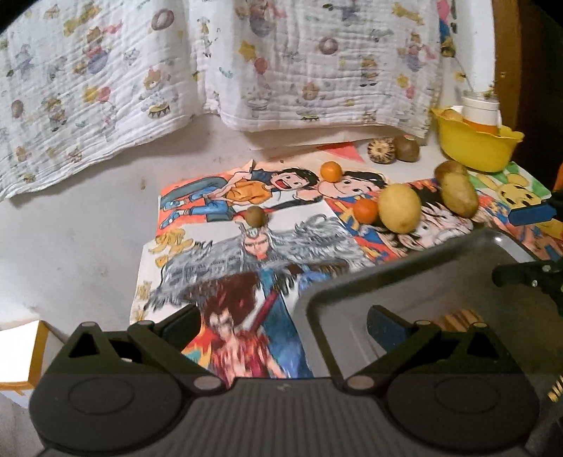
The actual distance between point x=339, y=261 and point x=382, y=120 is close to 33.3 cm.
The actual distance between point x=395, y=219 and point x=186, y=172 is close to 35.2 cm.
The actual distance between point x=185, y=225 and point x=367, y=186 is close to 27.7 cm.
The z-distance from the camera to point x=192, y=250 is 28.8 cm.
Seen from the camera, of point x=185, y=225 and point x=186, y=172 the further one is point x=186, y=172.
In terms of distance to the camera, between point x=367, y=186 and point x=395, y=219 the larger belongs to point x=367, y=186.
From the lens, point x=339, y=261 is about 26.6 cm away.
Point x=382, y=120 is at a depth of 43.5 cm.
